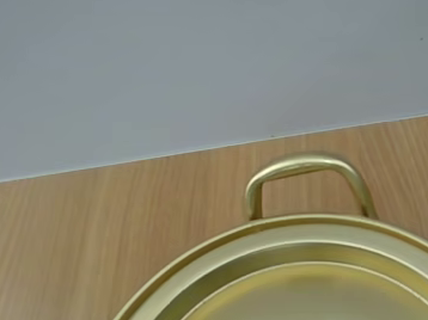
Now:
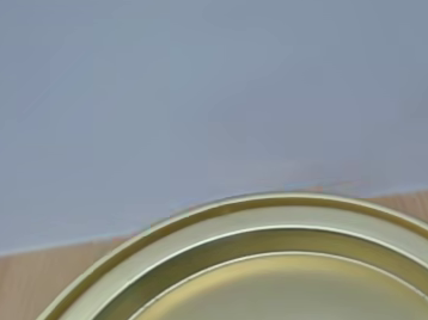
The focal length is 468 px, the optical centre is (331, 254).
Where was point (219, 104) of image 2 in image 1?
[197, 15]
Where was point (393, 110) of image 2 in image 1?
[376, 26]
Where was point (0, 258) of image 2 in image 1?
out of view
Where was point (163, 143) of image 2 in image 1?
[141, 60]
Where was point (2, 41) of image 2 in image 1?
out of view
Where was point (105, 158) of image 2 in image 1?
[83, 75]
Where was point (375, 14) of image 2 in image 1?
out of view
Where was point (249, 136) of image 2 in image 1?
[229, 53]
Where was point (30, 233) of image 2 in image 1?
[9, 161]
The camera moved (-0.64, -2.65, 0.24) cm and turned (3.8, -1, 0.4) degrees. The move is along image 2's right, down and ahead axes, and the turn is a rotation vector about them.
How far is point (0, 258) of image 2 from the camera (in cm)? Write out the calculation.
Match in image 1: out of view, so can't triangulate
Estimated depth ≈ 34.6 cm
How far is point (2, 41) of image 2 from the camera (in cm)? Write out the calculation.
Match in image 1: out of view, so can't triangulate
Estimated depth ≈ 19.3 cm
